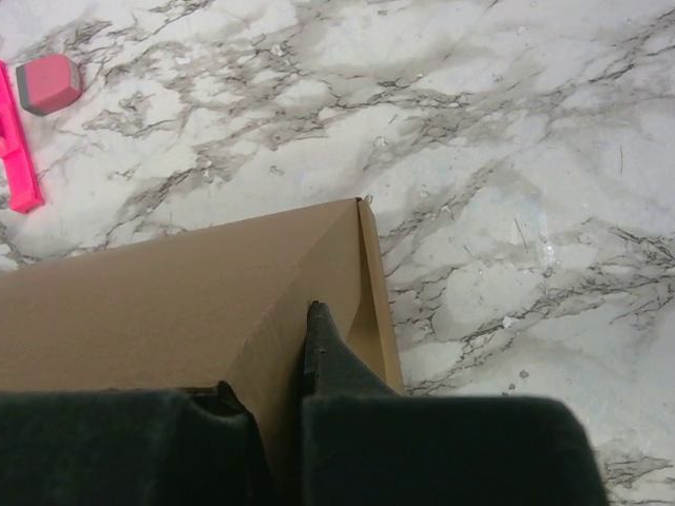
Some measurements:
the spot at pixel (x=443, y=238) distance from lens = 13 inches.
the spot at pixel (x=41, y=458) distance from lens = 1 inch.
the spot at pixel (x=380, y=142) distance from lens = 14 inches.
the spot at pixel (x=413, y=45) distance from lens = 14 inches.
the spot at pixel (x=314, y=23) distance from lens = 15 inches.
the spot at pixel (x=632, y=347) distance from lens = 12 inches.
